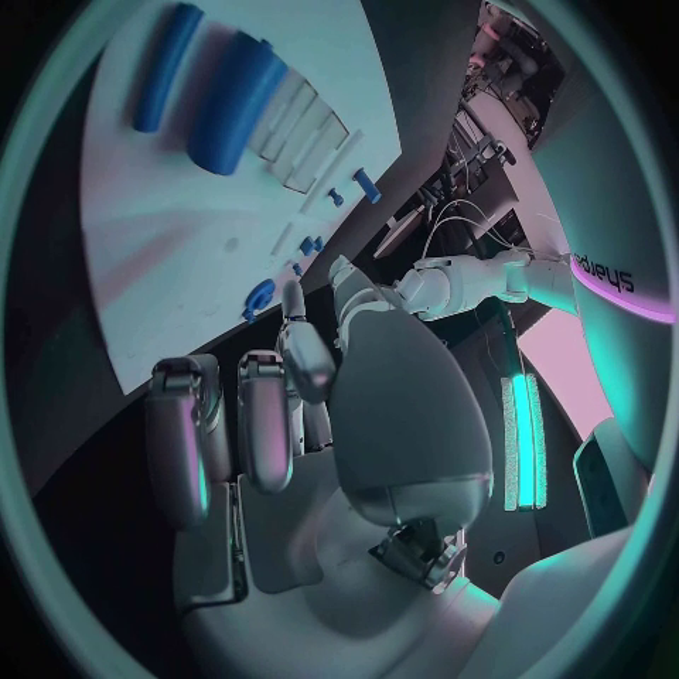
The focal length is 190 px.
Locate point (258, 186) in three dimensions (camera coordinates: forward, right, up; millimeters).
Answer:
(142, -68, 109)

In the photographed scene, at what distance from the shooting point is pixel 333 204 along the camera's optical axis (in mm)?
262

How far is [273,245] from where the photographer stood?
24.0 cm

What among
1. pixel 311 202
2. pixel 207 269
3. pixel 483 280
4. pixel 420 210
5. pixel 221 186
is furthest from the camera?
pixel 420 210

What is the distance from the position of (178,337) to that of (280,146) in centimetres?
22.3

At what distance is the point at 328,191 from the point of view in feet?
0.733

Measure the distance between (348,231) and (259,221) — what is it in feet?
1.031

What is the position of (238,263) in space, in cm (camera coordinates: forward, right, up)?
(20.8, -11.7, 7.3)

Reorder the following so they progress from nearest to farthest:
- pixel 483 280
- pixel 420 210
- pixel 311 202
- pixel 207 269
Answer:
pixel 207 269
pixel 311 202
pixel 483 280
pixel 420 210

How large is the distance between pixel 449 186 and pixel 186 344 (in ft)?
3.181

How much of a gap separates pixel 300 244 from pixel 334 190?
0.096 m

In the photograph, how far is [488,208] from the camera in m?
1.033

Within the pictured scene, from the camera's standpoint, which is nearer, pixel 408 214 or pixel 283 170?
pixel 283 170

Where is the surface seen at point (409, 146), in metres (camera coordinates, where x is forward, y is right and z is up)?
(0.277, 0.143, 0.293)

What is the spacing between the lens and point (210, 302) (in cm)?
21.5

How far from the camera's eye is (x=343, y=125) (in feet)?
0.403

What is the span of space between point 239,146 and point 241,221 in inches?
3.83

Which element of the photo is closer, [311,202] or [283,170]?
[283,170]

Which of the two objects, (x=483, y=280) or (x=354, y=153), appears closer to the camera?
(x=354, y=153)

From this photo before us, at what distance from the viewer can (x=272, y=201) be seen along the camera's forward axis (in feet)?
0.566

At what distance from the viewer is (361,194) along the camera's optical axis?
1.019 ft

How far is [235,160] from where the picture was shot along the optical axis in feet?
0.255

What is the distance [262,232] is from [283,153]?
0.095m
